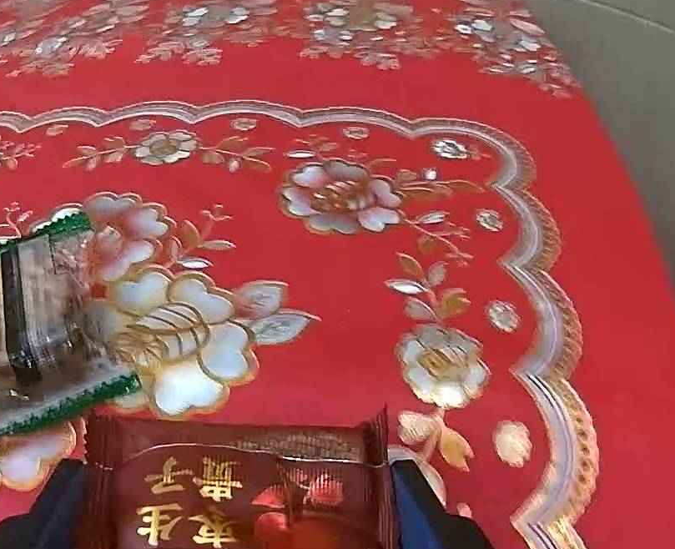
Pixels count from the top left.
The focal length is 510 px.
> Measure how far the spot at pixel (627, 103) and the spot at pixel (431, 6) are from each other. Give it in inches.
12.2 in.
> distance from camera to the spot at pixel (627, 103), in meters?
0.510 m.
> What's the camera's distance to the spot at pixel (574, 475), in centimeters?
12.8 cm.
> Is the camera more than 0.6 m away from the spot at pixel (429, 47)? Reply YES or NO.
NO.
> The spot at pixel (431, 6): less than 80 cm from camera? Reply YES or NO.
YES.
